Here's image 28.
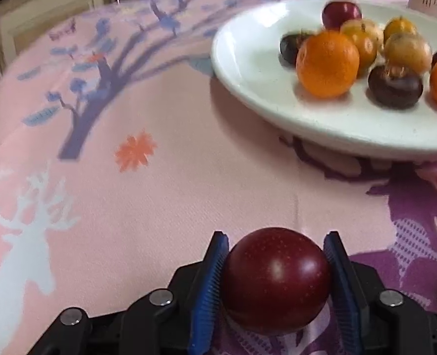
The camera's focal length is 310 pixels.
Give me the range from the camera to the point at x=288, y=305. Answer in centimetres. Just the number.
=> 9.0
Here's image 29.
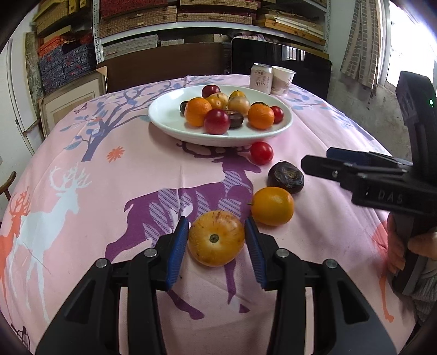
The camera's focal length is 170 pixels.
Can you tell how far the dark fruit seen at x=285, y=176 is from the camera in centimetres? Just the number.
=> 17.0
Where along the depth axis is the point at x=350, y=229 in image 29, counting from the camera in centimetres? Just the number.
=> 14.2
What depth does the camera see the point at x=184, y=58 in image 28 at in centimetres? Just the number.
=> 27.9
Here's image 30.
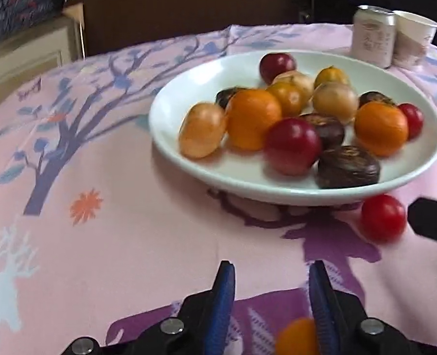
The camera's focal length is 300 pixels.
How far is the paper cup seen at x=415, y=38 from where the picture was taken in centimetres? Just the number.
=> 33.0
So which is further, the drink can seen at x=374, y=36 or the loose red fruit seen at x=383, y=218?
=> drink can
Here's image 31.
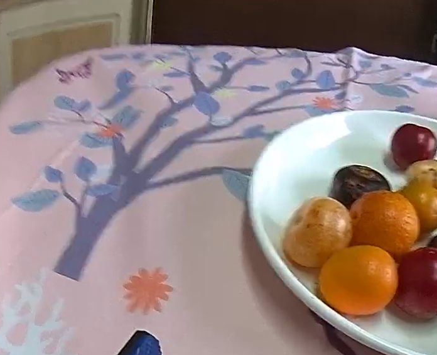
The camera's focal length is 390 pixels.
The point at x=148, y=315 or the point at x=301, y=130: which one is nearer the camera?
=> point at x=148, y=315
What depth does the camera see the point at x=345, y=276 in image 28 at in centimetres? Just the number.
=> 8.7
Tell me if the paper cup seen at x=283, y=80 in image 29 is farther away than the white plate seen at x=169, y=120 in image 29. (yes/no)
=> Yes.
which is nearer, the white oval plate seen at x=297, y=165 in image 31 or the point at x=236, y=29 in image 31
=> white oval plate seen at x=297, y=165 in image 31
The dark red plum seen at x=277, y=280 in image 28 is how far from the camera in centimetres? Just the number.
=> 9.1
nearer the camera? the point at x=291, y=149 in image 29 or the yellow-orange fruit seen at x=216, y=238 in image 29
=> yellow-orange fruit seen at x=216, y=238 in image 29
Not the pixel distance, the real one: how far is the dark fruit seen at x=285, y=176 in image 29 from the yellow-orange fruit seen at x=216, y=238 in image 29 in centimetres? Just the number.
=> 10.5
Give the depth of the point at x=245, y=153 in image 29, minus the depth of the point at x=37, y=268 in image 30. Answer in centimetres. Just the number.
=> 4.8
